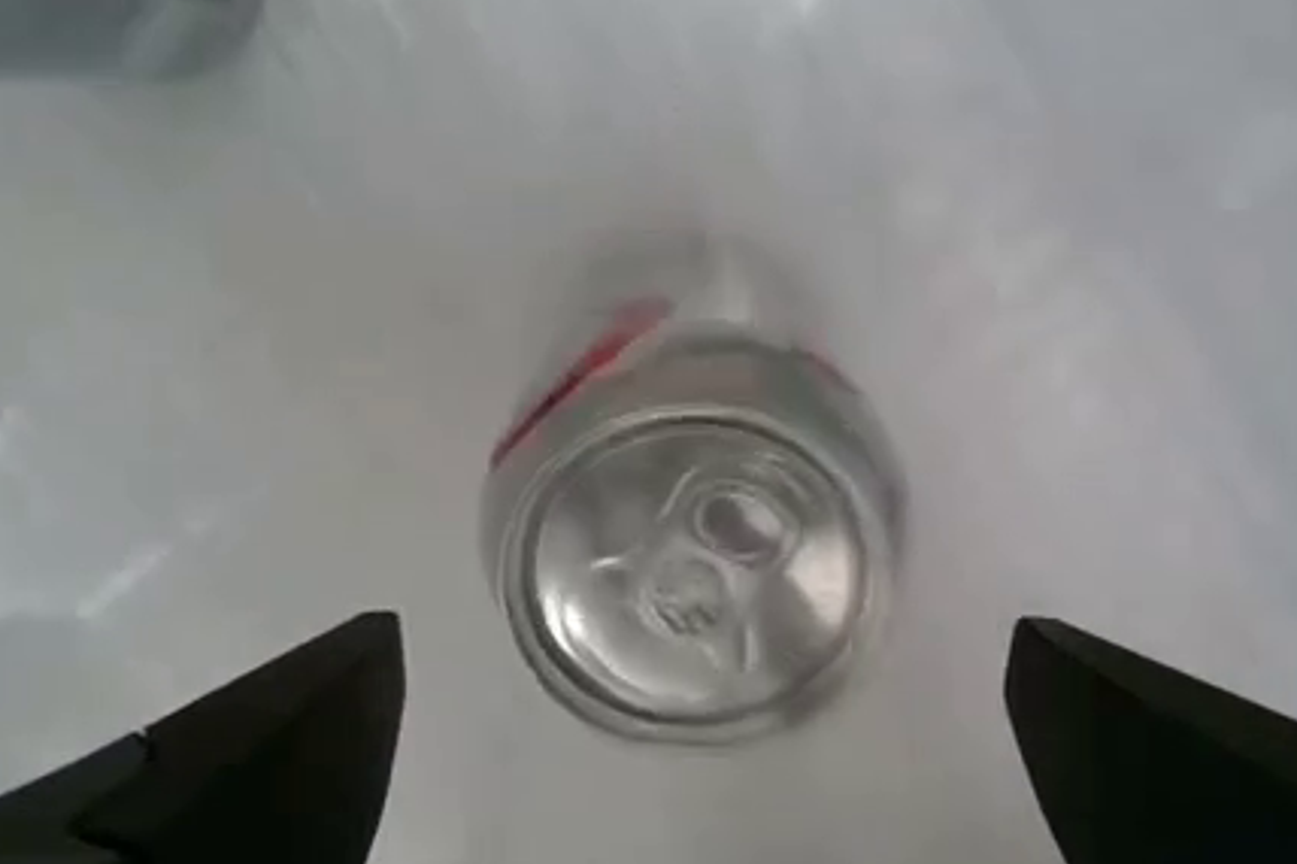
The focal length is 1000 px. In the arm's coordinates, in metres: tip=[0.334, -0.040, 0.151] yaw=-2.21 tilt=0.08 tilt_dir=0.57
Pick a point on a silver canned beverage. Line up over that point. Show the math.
Silver canned beverage: pixel (692, 501)
Spot straight below the gripper: (713, 363)
Gap right in the picture: about -0.005 m
Gap up in the picture: about -0.036 m
Picture right, in the arm's axes = (cos(yaw), sin(yaw)) = (cos(-2.21), sin(-2.21)) = (-0.597, -0.803)
Picture up, in the arm's axes = (-sin(yaw), cos(yaw)) = (0.803, -0.597)
Move = gap right * picture right + gap up * picture up = -0.005 * (-0.597, -0.803) + (-0.036) * (0.803, -0.597) = (-0.026, 0.026) m
Target = tip + move = (0.334, -0.040) + (-0.026, 0.026) = (0.308, -0.014) m
Distance to move = sqrt((-0.026)^2 + 0.026^2) = 0.037 m
Lined up to begin with (within 0.02 m)? 0.037 >= 0.02, so no
